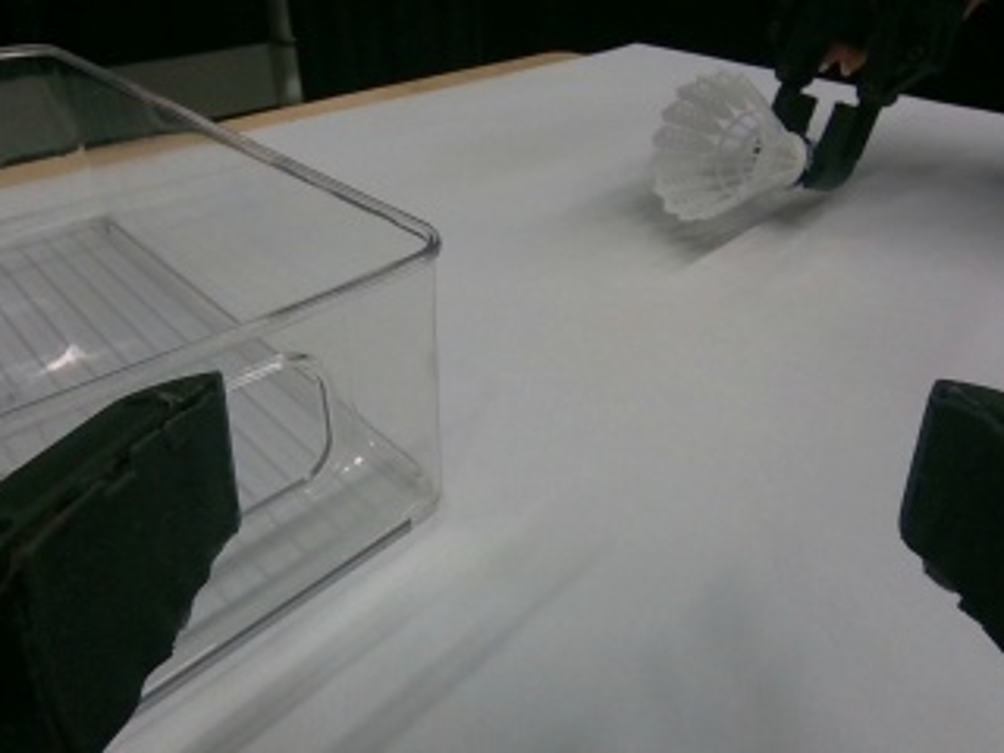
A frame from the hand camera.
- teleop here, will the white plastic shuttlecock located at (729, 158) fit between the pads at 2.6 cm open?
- no
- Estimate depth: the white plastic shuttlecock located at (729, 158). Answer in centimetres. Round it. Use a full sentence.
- In camera coordinates, the white plastic shuttlecock located at (729, 158) has a depth of 31 cm.
